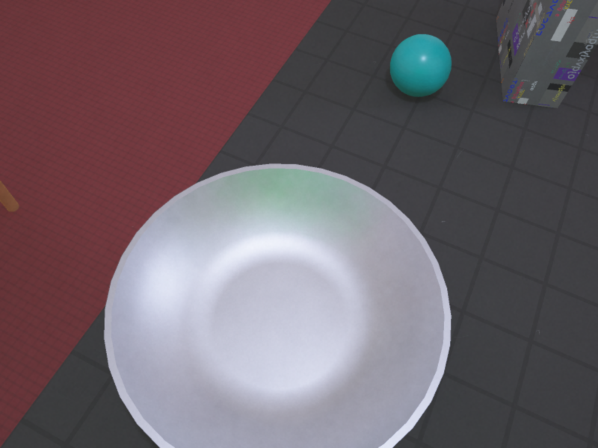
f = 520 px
> Which is closest to the camera between the bowl @ column 277, row 315 and the spot at pixel column 407, row 45?
the bowl @ column 277, row 315
> How far is the ball @ column 420, row 65 located from the spot at pixel column 306, row 316? Round it.
18 centimetres
> Can you estimate how far the spot at pixel column 392, row 331 is from the bowl @ column 277, row 315? Round it.
6 centimetres
> Does the spot at pixel column 164, row 414 or the spot at pixel column 392, row 331 sit farther from the camera?
the spot at pixel column 392, row 331
